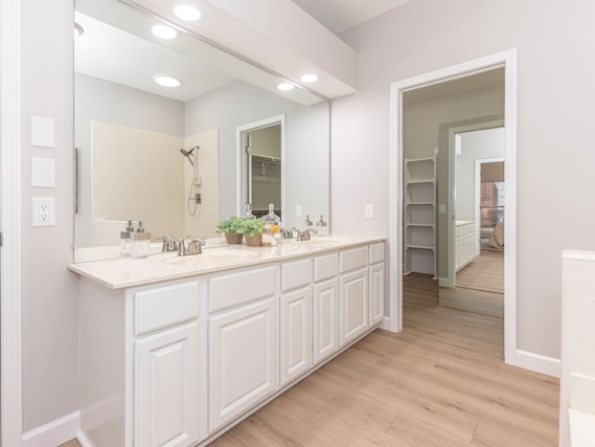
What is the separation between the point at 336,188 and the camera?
10.3ft

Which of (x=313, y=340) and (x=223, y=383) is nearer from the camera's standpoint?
(x=223, y=383)

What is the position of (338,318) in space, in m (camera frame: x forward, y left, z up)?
(2.28, -0.28, -0.67)

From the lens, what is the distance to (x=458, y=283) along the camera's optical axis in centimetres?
474

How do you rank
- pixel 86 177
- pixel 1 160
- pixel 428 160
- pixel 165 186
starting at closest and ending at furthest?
pixel 1 160 < pixel 86 177 < pixel 165 186 < pixel 428 160

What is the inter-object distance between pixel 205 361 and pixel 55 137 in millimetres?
1222

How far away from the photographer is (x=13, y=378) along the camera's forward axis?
133 cm

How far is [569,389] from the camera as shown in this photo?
0.99 metres

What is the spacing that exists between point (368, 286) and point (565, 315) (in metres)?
1.67

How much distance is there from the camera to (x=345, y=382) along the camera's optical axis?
2037 mm

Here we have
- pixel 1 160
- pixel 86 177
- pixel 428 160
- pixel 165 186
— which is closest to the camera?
pixel 1 160

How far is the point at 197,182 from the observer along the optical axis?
214 cm

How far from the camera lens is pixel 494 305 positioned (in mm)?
3721

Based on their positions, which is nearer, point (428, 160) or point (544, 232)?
point (544, 232)

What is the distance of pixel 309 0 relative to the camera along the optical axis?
8.60 feet

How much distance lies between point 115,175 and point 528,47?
2.70 metres

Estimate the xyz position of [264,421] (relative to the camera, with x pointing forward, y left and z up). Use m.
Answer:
(1.65, 0.17, -1.02)

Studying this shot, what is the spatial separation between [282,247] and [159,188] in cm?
87

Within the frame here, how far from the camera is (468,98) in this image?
4.72 meters

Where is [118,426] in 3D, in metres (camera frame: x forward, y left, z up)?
(1.20, 0.68, -0.77)

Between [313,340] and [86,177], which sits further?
[313,340]

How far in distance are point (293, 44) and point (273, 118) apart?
2.12ft

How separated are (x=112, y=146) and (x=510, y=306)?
2.72m
